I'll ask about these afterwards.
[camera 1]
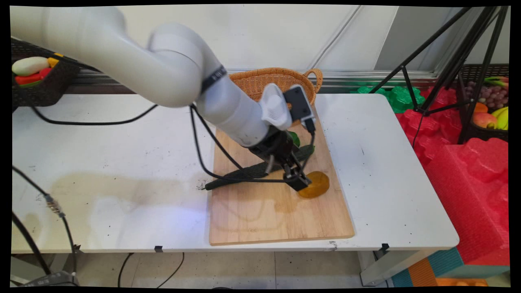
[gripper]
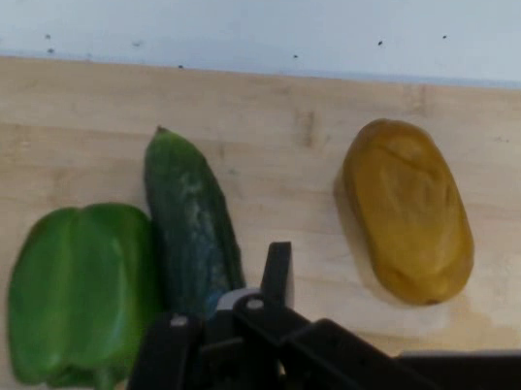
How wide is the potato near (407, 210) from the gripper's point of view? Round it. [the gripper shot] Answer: That'd be about 0.05m.
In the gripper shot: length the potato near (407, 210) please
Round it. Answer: I'd guess 0.09m.
